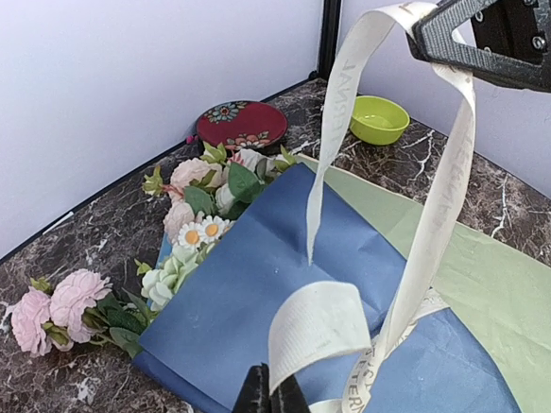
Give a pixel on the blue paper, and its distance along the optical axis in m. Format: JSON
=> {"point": [252, 289], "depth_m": 0.25}
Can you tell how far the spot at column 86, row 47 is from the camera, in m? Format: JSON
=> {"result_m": 0.34}
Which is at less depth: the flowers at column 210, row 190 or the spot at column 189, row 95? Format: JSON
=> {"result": "flowers at column 210, row 190"}
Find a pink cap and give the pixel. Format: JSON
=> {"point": null}
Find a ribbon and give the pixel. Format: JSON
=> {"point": [441, 214]}
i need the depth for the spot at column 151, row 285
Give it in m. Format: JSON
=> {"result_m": 0.22}
